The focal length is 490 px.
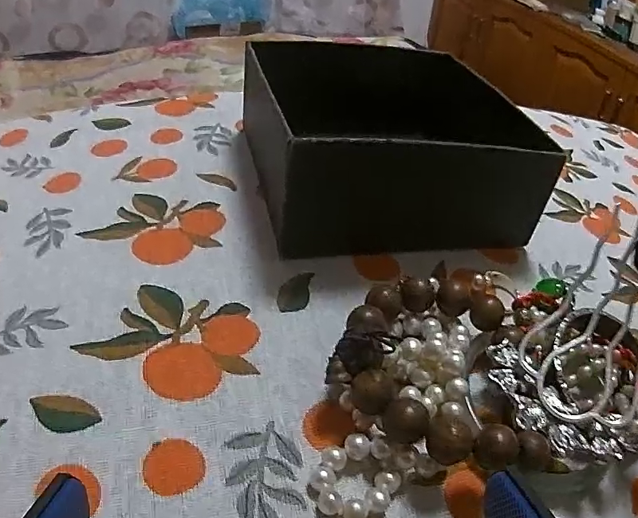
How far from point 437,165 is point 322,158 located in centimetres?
4.7

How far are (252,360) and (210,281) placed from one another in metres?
0.04

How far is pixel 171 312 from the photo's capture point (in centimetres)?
17.6

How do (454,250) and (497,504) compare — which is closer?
(497,504)

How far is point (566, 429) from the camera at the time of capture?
13.3 centimetres

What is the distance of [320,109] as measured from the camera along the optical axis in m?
0.29

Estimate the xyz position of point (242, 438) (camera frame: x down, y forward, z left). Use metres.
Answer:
(0.055, 0.142, 0.023)

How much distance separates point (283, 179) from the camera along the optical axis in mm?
185

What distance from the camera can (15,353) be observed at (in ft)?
0.50

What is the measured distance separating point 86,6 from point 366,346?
2.06m

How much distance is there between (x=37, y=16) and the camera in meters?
1.57

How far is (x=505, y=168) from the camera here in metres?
0.20

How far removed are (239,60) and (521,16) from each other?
1105 mm

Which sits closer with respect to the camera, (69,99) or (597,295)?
(597,295)

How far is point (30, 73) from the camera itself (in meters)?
1.08

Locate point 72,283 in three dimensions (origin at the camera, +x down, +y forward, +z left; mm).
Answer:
(7, 182, 100)

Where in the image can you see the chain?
[537, 395]

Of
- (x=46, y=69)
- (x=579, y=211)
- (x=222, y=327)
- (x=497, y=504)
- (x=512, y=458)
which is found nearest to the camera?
(x=497, y=504)
